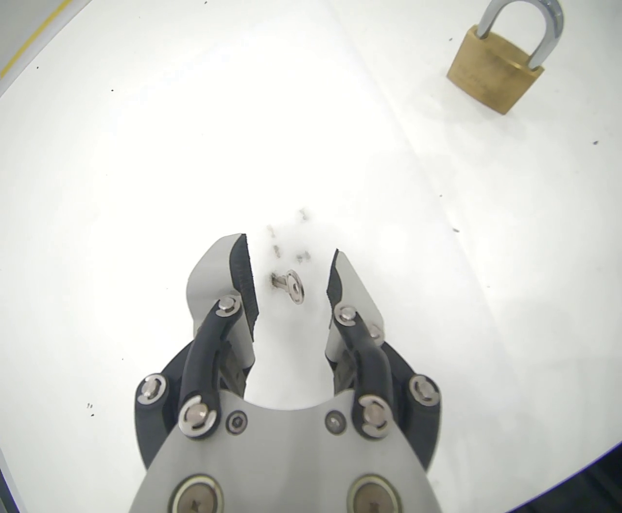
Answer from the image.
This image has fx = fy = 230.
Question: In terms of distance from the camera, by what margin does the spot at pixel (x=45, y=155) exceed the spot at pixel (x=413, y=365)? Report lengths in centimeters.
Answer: 8 centimetres

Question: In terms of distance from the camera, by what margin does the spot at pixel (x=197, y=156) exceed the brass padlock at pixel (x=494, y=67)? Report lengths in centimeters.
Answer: 6 centimetres

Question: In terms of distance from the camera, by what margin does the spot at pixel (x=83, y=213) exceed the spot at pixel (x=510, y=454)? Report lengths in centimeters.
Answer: 7 centimetres

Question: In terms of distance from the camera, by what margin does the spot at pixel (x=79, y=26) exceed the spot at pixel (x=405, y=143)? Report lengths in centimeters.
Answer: 8 centimetres

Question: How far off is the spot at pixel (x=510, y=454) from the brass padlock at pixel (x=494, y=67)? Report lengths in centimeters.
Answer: 22 centimetres

